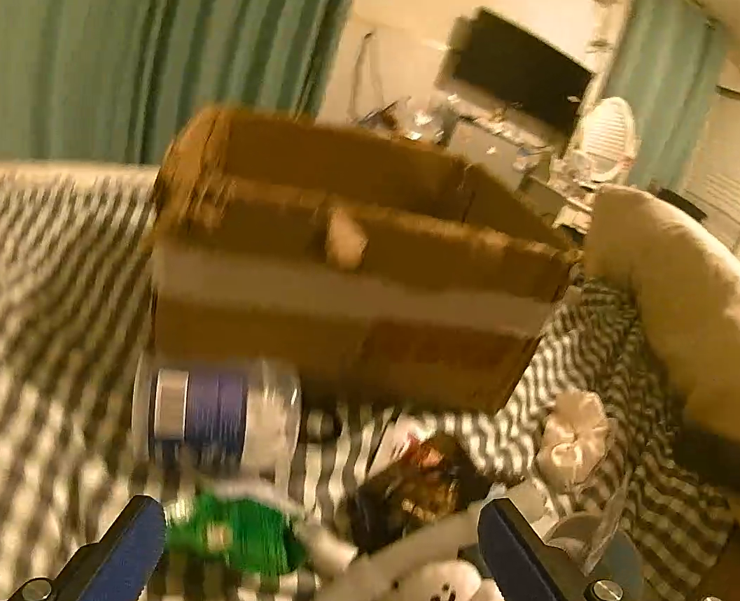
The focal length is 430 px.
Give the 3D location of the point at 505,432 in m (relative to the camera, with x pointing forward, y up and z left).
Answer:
(0.328, -0.103, -0.112)

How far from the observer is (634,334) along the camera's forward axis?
481mm

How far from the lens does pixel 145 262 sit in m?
0.361

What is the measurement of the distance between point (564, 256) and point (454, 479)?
15.0cm

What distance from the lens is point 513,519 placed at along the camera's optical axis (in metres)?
0.090

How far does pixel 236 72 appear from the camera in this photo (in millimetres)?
1846

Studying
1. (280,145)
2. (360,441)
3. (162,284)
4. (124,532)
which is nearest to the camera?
(124,532)

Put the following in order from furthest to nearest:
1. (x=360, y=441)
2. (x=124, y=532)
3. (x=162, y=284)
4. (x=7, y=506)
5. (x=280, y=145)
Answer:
(x=280, y=145) → (x=360, y=441) → (x=162, y=284) → (x=7, y=506) → (x=124, y=532)

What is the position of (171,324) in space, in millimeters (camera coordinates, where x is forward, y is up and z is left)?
(217, -10, 107)

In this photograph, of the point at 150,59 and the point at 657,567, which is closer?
the point at 657,567

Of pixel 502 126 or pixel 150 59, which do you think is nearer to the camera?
pixel 150 59

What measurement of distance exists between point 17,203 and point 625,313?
0.745 metres

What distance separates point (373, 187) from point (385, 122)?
159.2 cm

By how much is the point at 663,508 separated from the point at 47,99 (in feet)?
5.296

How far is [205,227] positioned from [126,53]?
2.025 meters

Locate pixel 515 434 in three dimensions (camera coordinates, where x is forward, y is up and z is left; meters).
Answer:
(0.330, -0.106, -0.123)

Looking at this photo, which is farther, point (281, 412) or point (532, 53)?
point (532, 53)

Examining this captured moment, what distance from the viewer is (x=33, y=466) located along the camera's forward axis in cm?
14.5

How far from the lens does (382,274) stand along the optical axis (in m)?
0.220

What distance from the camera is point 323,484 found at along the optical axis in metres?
0.231

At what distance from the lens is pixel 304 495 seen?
8.70 inches

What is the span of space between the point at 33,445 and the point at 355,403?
205 millimetres

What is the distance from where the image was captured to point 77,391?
0.701 feet
